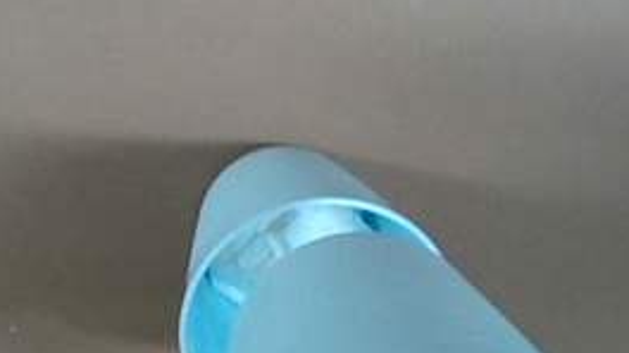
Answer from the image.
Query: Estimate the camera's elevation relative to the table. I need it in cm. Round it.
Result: 30
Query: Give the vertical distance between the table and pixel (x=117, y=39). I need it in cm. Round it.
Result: 0
